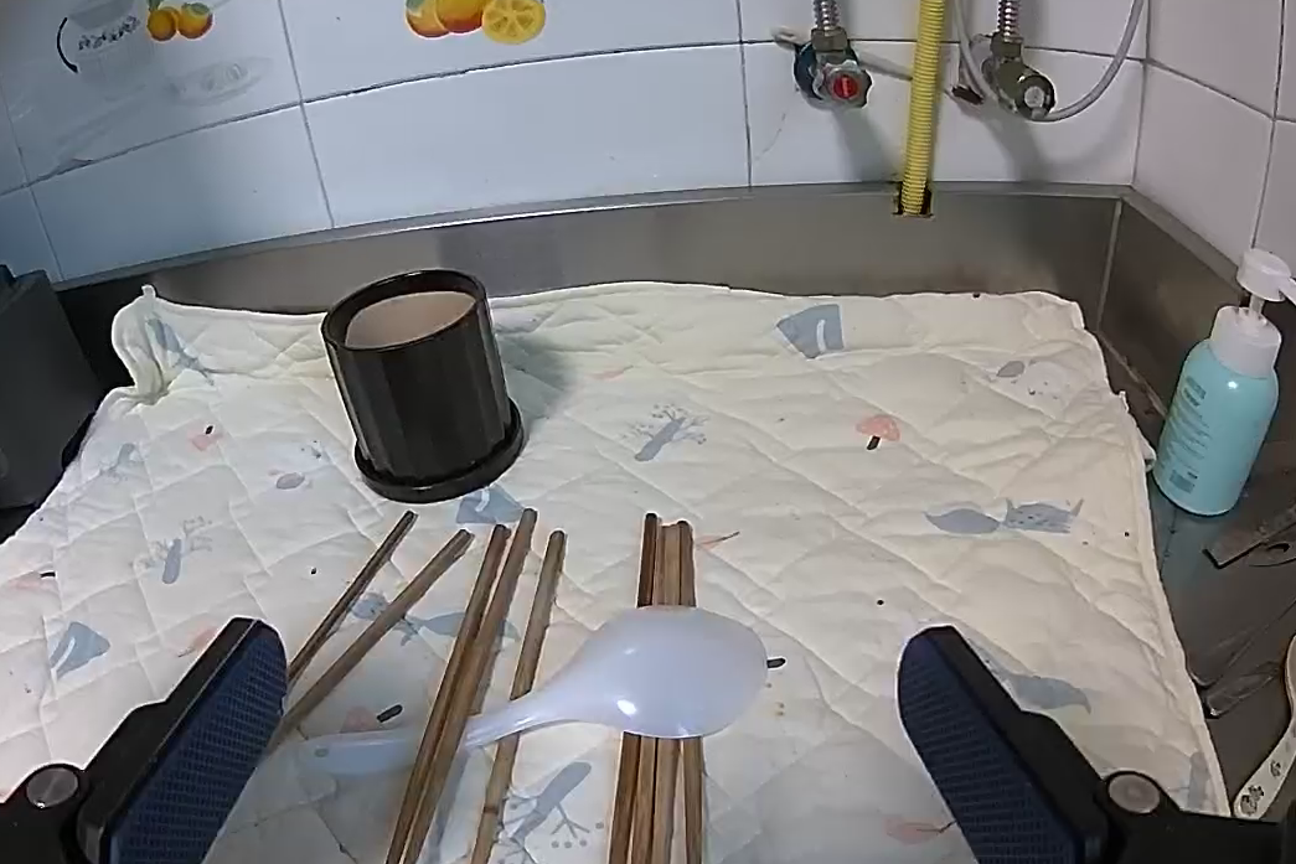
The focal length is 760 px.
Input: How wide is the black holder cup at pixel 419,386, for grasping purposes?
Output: Roughly 3.9 inches.
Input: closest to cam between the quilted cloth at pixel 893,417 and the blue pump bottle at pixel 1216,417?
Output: That's the blue pump bottle.
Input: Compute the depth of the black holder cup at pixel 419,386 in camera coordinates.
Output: 16.8 inches, roughly.
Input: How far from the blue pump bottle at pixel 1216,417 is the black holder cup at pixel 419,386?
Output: About 18.5 inches, straight-line.
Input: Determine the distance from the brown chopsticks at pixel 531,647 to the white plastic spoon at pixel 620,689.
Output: Around 2.1 inches.
